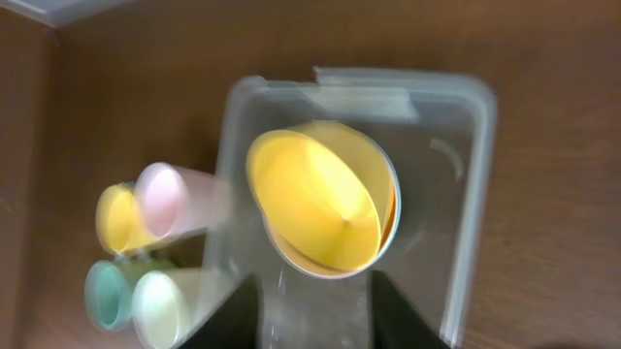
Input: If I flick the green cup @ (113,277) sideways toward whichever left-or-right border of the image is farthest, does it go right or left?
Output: Right.
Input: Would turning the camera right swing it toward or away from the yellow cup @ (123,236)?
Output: Away from.
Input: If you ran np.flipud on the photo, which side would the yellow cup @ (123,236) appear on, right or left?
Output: Left.
